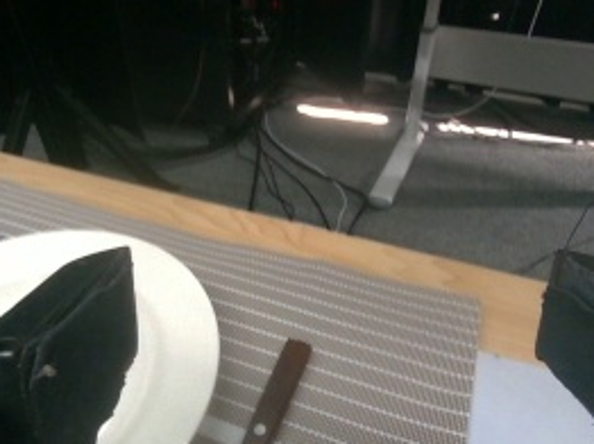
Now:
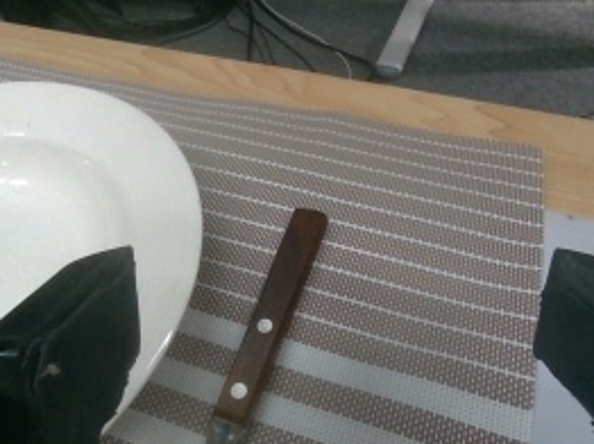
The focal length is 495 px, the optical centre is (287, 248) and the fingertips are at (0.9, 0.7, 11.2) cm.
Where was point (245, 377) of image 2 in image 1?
out of view
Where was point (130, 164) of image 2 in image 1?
[166, 299]
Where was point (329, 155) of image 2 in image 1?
[316, 296]
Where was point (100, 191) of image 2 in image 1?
[142, 317]
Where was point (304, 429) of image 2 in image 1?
out of view
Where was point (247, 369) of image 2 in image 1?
out of view
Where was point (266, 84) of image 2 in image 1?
[270, 233]
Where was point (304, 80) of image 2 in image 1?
[301, 232]
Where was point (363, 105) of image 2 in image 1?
[346, 254]
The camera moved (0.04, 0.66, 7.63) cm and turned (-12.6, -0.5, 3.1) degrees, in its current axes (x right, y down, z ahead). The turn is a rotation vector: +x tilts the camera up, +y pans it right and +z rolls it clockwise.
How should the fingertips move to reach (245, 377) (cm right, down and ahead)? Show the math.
In image 1: out of view, so can't triangulate
Estimated depth ≈ 17.8 cm
Right of the camera = (x - centre x) · depth / focal length = (245 - 287) · 17.8 / 495 = -1.5 cm
Down from the camera = (y - centre y) · depth / focal length = (377 - 248) · 17.8 / 495 = 4.6 cm
Offset = (right, down, depth) - fingertips = (-1.5, 4.6, 17.8) - (0.9, 0.7, 11.2) = (-2.4, 3.9, 6.6) cm
Between the fingers? no
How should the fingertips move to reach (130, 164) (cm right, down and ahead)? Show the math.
In image 1: (166, 299)
Lens distortion: small
Without the rotation = (166, 299) rotated by (12.6, 0.5, -3.1) degrees = (171, 196)
Shift in x = 171 - 130 = 41 px
Pixels from centre = 171 - 287 = -116 px
Depth = (focal length · move right - pixels from centre · move ahead) / shift = (495 · 0.04 - (-116) · 7.63) / 41 = (19.8 - (-885.08)) / 41 = 904.88 / 41 = 22.1 cm
Right of the camera = (x - centre x) · depth / focal length = (130 - 287) · 22.1 / 495 = -7.0 cm
Down from the camera = (y - centre y) · depth / focal length = (164 - 248) · 22.1 / 495 = -3.8 cm
Offset = (right, down, depth) - fingertips = (-7.0, -3.8, 22.1) - (0.9, 0.7, 11.2) = (-7.9, -4.5, 10.9) cm
Between the fingers? no
